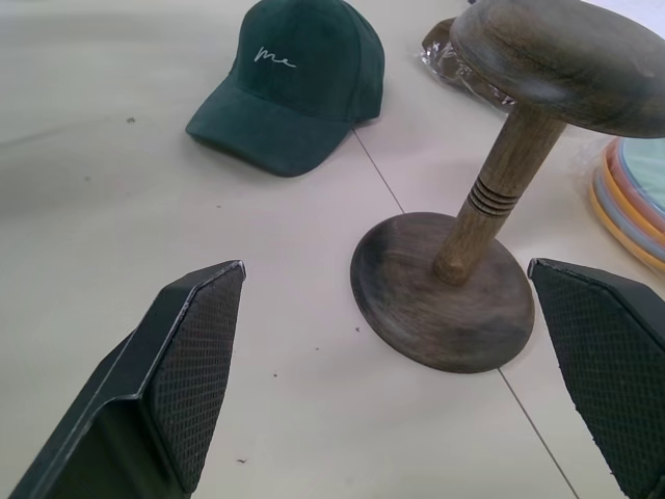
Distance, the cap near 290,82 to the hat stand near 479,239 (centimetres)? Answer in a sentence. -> Measured point to point, the cap near 290,82 and the hat stand near 479,239 are 25.6 cm apart.
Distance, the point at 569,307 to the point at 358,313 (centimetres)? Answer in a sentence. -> Measured point to point, the point at 569,307 and the point at 358,313 are 23.7 cm apart.
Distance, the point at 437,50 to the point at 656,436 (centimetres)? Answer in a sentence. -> Measured point to point, the point at 437,50 and the point at 656,436 are 57.5 cm apart.
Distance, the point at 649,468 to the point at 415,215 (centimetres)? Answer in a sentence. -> Measured point to point, the point at 649,468 and the point at 415,215 are 33.0 cm apart.
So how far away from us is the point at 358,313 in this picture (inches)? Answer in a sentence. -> The distance between the lens and the point at 358,313 is 12.5 in.
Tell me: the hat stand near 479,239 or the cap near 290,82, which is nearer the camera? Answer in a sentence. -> Looking at the hat stand near 479,239 and the cap near 290,82, the camera sits closer to the hat stand.
